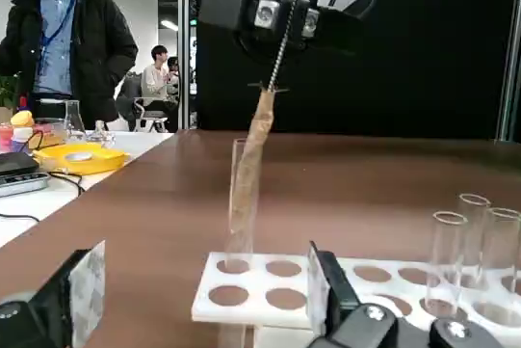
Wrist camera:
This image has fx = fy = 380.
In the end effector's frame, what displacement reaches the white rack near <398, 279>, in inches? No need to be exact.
right 5 in, then down 2 in, then forward 3 in
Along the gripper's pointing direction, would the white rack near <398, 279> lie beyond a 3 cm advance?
yes
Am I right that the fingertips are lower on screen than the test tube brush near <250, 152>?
yes
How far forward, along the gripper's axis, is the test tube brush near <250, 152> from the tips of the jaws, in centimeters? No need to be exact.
about 8 cm
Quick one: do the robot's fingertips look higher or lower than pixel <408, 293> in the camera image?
higher
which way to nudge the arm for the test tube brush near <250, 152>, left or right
right
